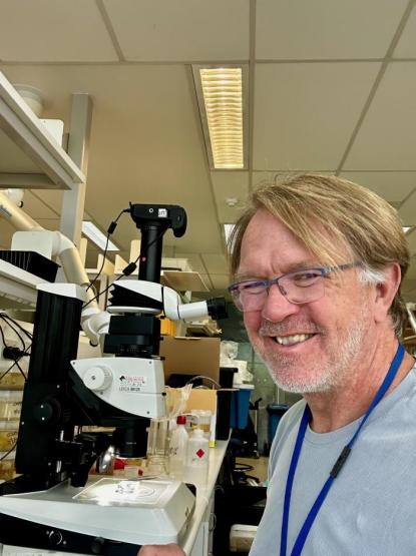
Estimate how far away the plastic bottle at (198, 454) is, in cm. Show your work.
Edge pixels: (200, 428), (197, 487)
True size ≈ 29.2 cm
Size in the image = sqrt((200 - 197)^2 + (487 - 428)^2) = 59 px
Focal length ≈ 420 px
Depth = focal length * true size / size in the image = 420 * 29.2 / 59 = 207.9 cm
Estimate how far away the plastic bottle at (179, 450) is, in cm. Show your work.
Edge pixels: (181, 415), (176, 478)
True size ≈ 31.8 cm
Size in the image = sqrt((181 - 176)^2 + (478 - 415)^2) = 63 px
Depth = focal length * true size / size in the image = 420 * 31.8 / 63 = 212.0 cm
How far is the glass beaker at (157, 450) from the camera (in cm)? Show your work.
Edge pixels: (158, 419), (156, 476)
True size ≈ 27.2 cm
Size in the image = sqrt((158 - 156)^2 + (476 - 419)^2) = 57 px
Depth = focal length * true size / size in the image = 420 * 27.2 / 57 = 200.4 cm
